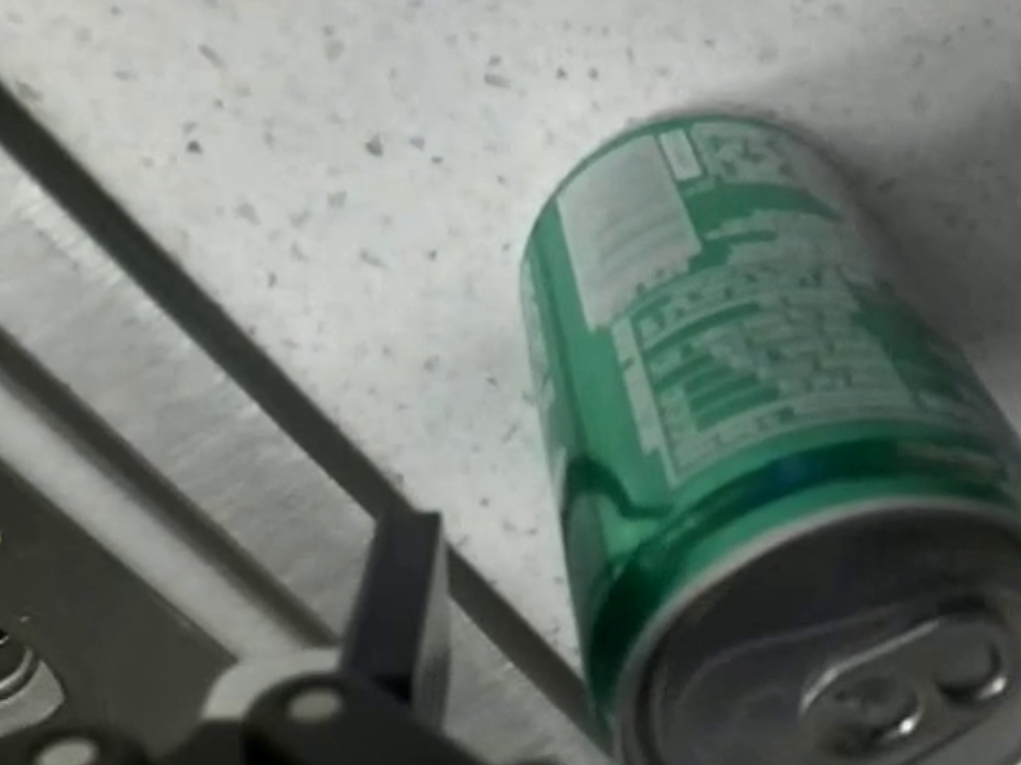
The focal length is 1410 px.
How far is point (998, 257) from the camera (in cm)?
24.7
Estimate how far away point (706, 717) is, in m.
0.151
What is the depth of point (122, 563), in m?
0.277
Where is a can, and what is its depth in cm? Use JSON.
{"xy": [850, 634], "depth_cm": 14.7}
